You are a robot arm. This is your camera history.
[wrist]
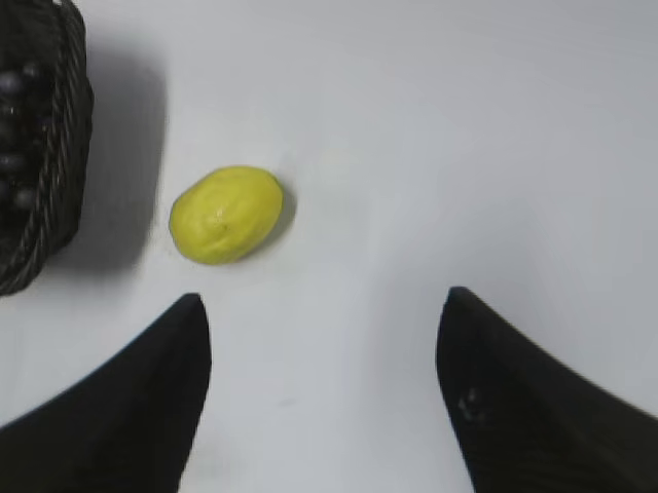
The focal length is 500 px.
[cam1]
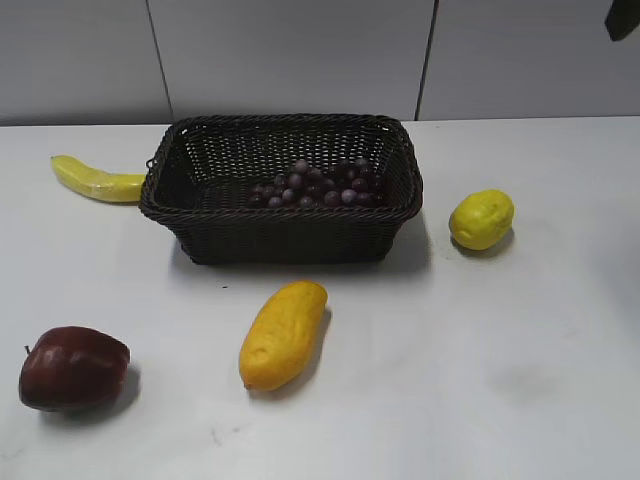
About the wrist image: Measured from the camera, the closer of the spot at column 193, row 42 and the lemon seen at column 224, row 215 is the lemon seen at column 224, row 215.
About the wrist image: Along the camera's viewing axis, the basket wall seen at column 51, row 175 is 11.8 in out.
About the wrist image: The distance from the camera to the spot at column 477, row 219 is 15.2 in.
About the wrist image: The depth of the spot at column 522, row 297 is 15.2 in.
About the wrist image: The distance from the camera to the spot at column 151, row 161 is 14.8 in.
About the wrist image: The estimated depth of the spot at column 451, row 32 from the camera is 15.3 in.
